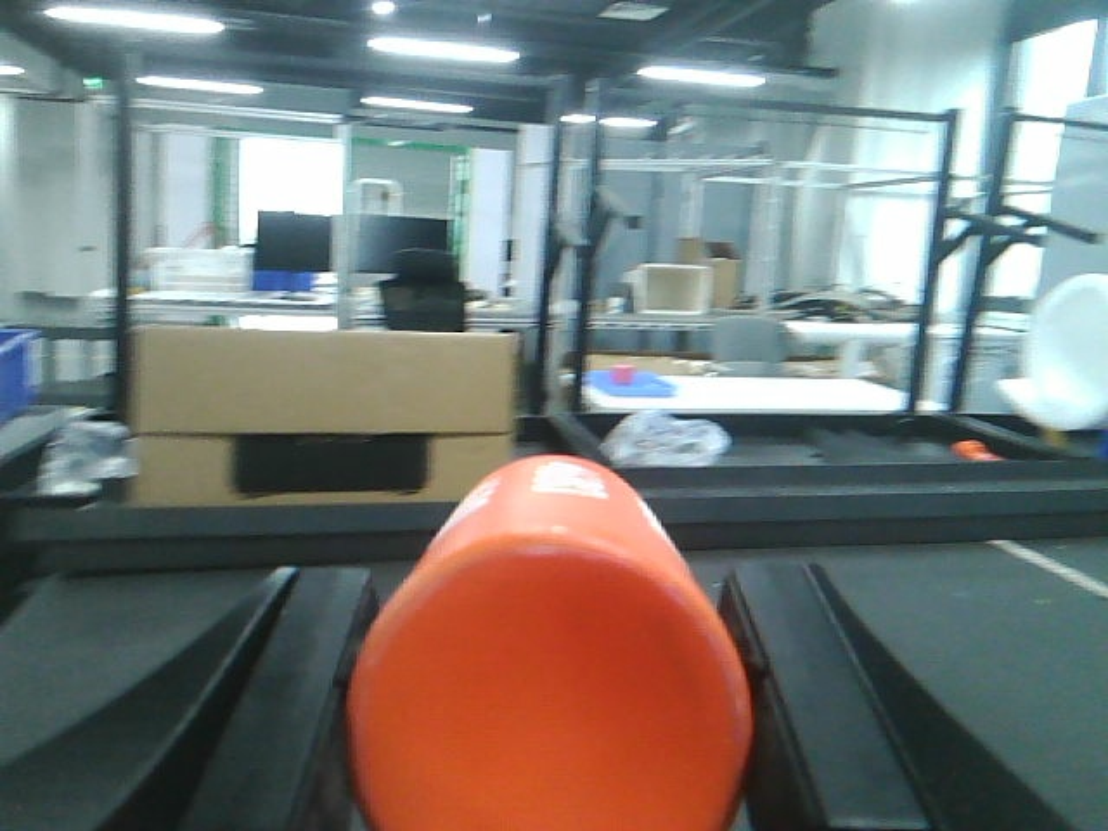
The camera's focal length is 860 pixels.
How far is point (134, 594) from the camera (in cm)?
94.0
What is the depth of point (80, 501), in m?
1.222
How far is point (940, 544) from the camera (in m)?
1.222
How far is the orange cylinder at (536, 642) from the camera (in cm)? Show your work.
Physical span ≈ 4.1 cm
Endpoints: (364, 642), (731, 642)
Span in the image = 731 − 364 = 367 px
Depth = focal length × physical span / span in the image = 860 × 4.1 / 367 = 9.6 cm
